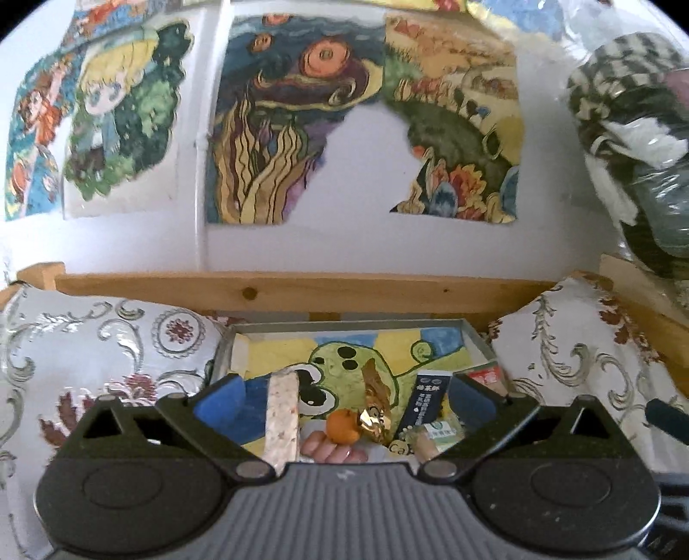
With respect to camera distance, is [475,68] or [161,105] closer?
[161,105]

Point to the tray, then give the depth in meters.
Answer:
(353,325), 0.457 meters

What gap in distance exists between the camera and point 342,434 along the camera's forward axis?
28.6 cm

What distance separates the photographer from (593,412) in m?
0.069

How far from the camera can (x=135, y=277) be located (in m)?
0.401

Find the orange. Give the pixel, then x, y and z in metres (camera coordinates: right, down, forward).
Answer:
(342, 427), at (-0.004, 0.121, 0.287)

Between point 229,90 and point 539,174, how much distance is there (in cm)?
56.1

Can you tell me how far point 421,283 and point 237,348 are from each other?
0.276 m

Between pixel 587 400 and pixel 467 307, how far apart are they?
16.37 inches

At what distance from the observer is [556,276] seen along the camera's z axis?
21.92 inches

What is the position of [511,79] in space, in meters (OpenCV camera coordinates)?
(0.303, -0.407, 0.428)

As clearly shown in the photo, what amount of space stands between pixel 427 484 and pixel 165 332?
1.205 feet

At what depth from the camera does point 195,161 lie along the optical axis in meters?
0.423

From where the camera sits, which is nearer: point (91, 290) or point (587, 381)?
point (587, 381)

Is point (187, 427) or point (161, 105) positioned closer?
point (187, 427)

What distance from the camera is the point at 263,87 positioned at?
0.402 m

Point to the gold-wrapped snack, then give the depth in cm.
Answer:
[373, 416], 29.6 cm

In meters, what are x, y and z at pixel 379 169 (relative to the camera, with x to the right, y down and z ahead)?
(0.049, -0.201, 0.466)

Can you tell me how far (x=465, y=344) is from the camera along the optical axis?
0.457m

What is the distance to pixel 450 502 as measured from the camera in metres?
0.048
